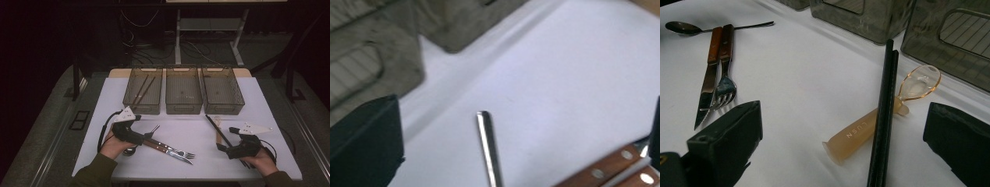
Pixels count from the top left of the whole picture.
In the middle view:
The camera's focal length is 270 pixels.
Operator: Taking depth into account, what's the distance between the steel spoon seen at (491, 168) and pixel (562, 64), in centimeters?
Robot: 11.7cm
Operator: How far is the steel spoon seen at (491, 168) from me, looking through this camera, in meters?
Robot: 0.175m
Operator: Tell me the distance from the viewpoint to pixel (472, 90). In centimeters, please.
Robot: 21.4cm
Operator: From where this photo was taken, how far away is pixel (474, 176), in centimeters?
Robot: 17.2cm
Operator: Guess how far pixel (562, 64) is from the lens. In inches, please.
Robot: 9.4in
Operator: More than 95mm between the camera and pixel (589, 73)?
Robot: yep
